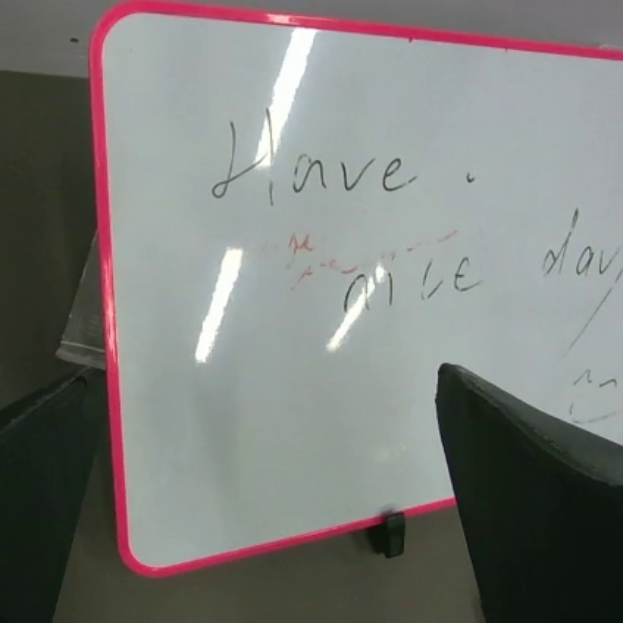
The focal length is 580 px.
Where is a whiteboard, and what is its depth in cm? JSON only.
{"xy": [346, 209], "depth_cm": 31.4}
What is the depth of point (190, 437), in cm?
31.1
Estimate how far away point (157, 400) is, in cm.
30.0
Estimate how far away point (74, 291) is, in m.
0.400
